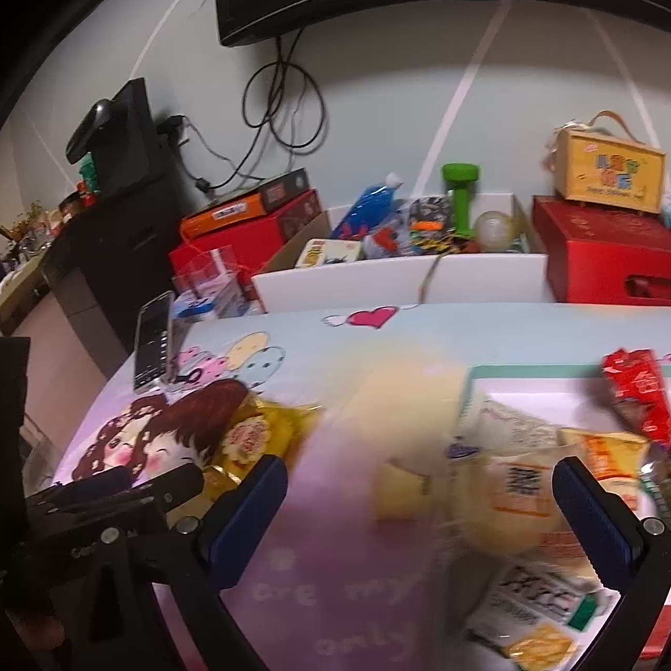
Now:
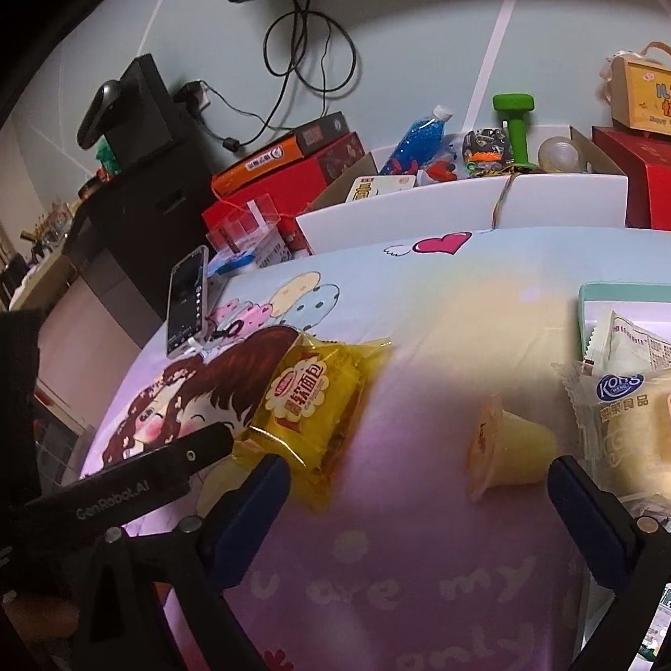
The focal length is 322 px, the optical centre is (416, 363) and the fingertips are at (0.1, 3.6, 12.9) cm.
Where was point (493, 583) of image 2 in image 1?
[385, 590]
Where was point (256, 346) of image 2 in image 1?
[213, 395]
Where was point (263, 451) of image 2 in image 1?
[221, 485]
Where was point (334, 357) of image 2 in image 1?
[274, 416]
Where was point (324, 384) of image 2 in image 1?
[267, 437]
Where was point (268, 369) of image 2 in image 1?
[223, 418]
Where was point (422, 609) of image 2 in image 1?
[334, 606]
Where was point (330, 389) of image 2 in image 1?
[270, 441]
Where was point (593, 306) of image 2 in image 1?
[481, 383]
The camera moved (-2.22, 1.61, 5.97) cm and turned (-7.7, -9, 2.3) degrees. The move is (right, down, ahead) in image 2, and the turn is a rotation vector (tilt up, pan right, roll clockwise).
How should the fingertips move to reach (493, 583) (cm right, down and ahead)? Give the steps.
Same point in image 1: (385, 590)
Lens distortion: too large to triangulate
Depth by eye ≈ 11.6 cm
Right of the camera ≈ 3.4 cm
Down from the camera ≈ 9.8 cm
From the fingertips = (right, down, depth) − fingertips = (3.4, 9.8, 11.6) − (0.1, 3.6, 12.9) = (3.3, 6.2, -1.3) cm
Between the fingers? no
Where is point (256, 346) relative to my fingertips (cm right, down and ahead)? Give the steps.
Same point in image 1: (213, 395)
Lens distortion: too large to triangulate
Depth by eye ≈ 27.3 cm
Right of the camera ≈ -15.0 cm
Down from the camera ≈ -1.6 cm
From the fingertips = (right, down, depth) − fingertips = (-15.0, -1.6, 27.3) − (0.1, 3.6, 12.9) = (-15.1, -5.2, 14.4) cm
Between the fingers? no
